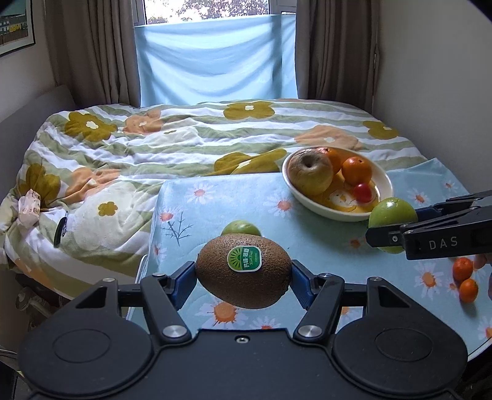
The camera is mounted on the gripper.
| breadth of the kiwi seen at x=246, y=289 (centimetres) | 5.7 |
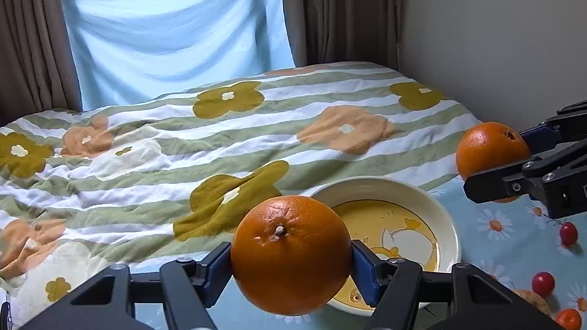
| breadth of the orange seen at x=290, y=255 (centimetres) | 5.3 |
